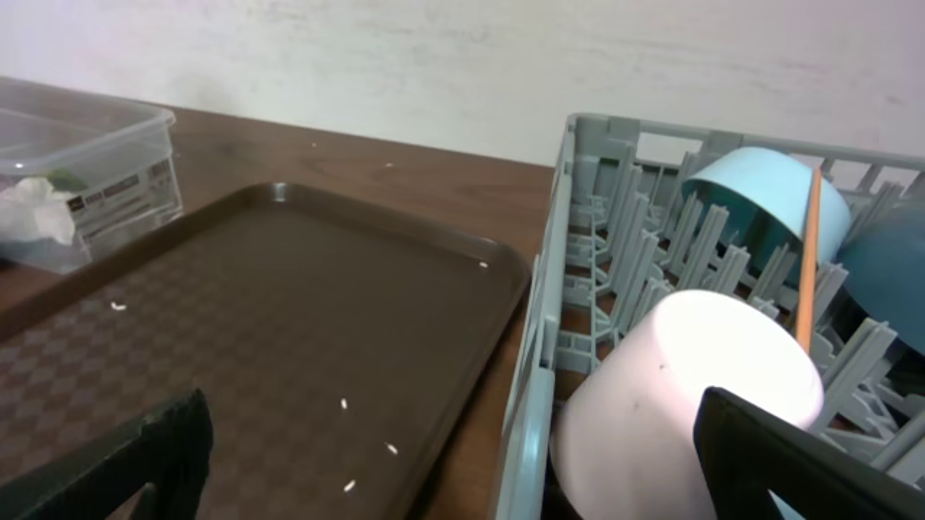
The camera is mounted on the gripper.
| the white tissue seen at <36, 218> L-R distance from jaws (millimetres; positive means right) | -301 |
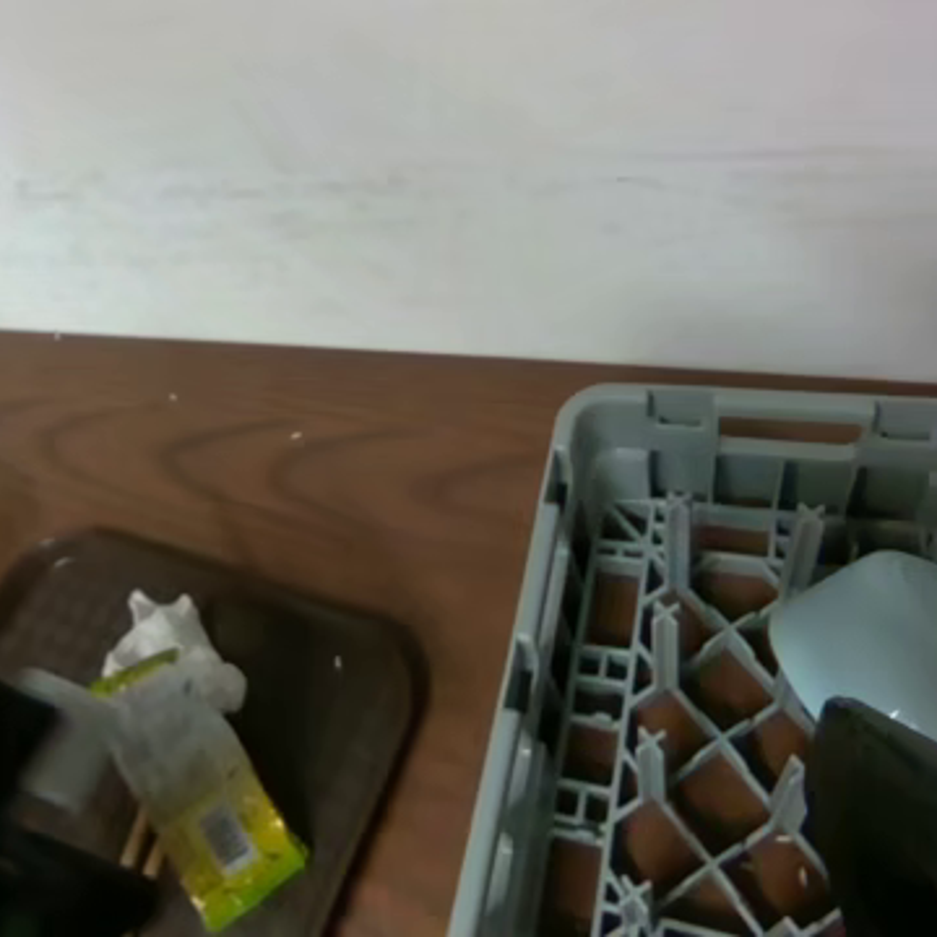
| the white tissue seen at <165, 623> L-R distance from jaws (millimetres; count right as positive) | -126 |
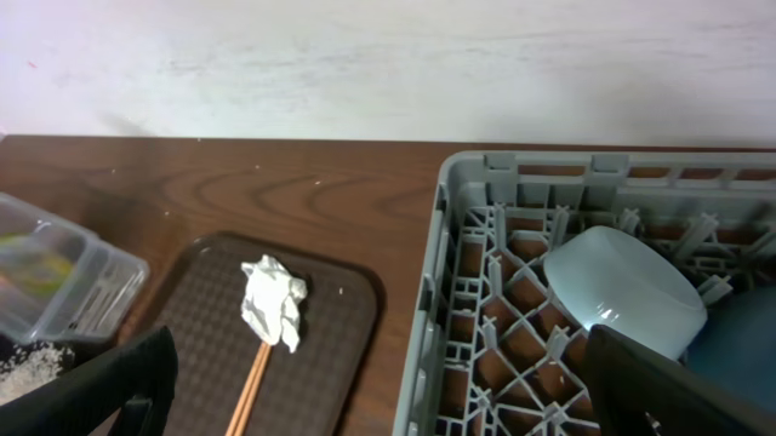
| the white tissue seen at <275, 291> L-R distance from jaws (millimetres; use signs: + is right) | -130 |
